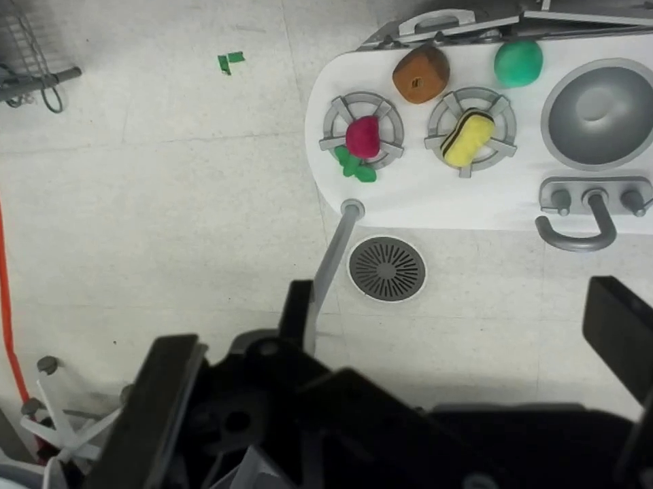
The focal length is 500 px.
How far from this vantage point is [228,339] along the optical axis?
1.92 meters

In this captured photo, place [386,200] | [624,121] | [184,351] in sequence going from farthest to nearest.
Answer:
1. [386,200]
2. [624,121]
3. [184,351]

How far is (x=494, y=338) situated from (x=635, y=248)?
19.40 inches

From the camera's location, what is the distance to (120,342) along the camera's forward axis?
2104mm

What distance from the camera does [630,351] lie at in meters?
0.13

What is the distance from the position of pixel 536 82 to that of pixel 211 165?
41.50 inches

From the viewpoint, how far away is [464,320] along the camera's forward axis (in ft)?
5.04

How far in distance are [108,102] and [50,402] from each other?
1.45 m

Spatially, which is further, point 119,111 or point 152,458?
point 119,111

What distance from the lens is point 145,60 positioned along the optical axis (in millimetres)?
1434

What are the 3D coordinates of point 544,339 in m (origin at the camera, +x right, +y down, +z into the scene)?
(0.669, 0.294, 1.485)

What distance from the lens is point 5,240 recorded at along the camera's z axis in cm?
198.6

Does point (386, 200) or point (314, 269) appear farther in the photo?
point (314, 269)

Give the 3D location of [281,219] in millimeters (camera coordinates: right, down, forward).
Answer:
(-136, -77, 1568)

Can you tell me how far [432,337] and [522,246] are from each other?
0.44m

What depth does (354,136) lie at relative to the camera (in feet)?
2.55

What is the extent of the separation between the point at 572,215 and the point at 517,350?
86.1 cm

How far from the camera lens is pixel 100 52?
4.808 ft

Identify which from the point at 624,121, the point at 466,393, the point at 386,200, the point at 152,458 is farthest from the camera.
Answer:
the point at 466,393

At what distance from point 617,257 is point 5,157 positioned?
1.96 meters

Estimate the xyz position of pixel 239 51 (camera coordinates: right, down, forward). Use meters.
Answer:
(-0.226, -0.509, 1.340)

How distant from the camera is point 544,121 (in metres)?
0.73

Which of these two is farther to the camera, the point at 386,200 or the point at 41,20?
the point at 41,20
